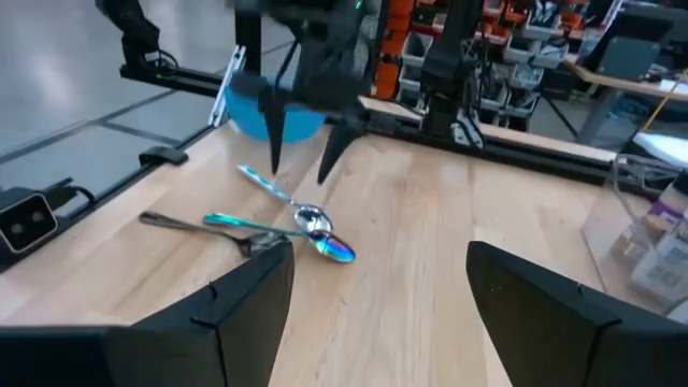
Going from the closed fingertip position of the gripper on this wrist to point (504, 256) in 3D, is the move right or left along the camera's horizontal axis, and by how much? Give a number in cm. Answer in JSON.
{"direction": "right", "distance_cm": 3.2}

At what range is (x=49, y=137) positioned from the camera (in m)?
2.038

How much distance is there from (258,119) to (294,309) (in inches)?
12.25

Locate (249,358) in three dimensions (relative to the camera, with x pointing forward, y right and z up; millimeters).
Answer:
(72, -20, -34)

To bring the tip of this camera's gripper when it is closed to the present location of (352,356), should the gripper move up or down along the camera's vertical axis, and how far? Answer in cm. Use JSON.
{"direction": "down", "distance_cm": 11.2}

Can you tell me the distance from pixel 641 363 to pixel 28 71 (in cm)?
384.7

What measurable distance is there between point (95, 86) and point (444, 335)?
3304 mm

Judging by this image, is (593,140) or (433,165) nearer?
(433,165)

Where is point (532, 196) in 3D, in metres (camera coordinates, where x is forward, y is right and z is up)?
(0.528, 0.286, -0.002)

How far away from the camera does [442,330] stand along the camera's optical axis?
1.022ft

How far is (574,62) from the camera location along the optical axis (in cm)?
189.6

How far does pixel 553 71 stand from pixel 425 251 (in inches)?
78.98

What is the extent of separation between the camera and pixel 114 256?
1.082 ft

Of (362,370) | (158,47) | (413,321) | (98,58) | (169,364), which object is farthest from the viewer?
(98,58)

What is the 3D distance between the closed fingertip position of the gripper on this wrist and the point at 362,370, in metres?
0.202

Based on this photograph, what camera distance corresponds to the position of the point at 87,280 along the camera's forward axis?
0.305m

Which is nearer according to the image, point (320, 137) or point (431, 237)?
point (431, 237)

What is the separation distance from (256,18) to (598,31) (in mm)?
1962

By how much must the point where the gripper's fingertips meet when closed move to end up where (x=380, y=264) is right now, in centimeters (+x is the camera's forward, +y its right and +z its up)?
(26.0, 2.6, -5.6)

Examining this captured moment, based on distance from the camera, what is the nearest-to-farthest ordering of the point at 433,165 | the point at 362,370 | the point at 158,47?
the point at 362,370 < the point at 433,165 < the point at 158,47

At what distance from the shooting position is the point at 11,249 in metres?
0.301

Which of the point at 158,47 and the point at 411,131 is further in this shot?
the point at 158,47

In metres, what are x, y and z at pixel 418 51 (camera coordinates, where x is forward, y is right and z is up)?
(2.120, 0.447, 0.879)

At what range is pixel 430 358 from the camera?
0.943ft

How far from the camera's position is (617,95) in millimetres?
2036

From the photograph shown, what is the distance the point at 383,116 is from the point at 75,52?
12.755 ft

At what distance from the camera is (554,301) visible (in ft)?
0.221
